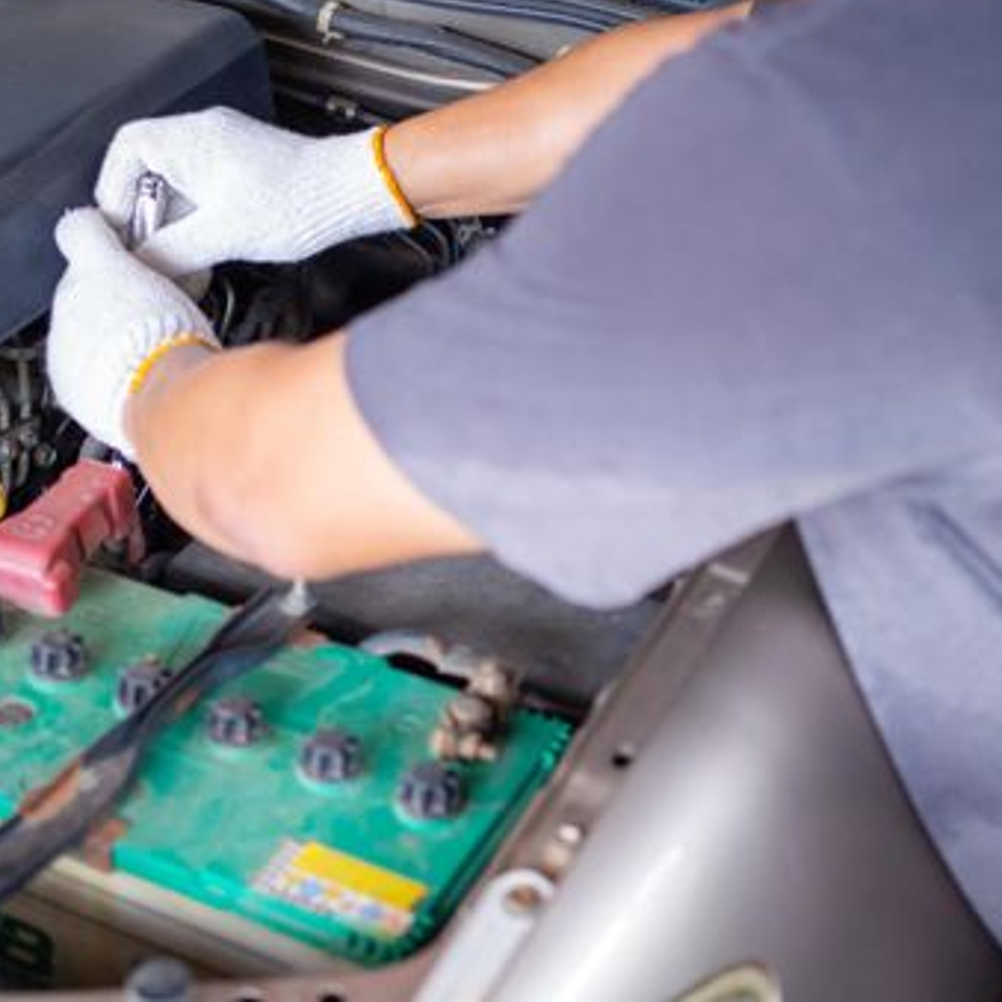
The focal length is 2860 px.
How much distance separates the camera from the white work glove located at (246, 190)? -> Depth: 130.3 cm.
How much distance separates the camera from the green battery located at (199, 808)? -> Depth: 108.2 cm.
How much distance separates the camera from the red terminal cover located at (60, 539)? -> Depth: 115.5 cm.
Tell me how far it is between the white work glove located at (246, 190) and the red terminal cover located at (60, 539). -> It's about 22.5 cm.
